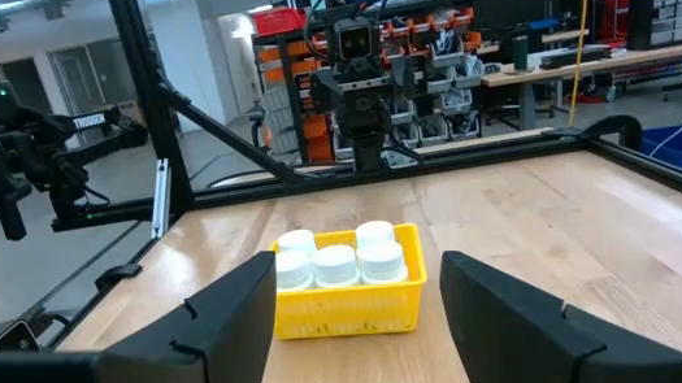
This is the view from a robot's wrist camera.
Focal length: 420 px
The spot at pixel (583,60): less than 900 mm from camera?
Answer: No.
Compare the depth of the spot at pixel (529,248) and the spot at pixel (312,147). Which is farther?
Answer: The spot at pixel (312,147).
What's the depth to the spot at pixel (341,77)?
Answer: 595 mm.
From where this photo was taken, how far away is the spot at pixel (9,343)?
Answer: 408 mm.
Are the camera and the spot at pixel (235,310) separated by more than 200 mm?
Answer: No.
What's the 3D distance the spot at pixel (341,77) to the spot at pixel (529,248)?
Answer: 331 mm.
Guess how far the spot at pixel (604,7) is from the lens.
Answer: 4313 mm.
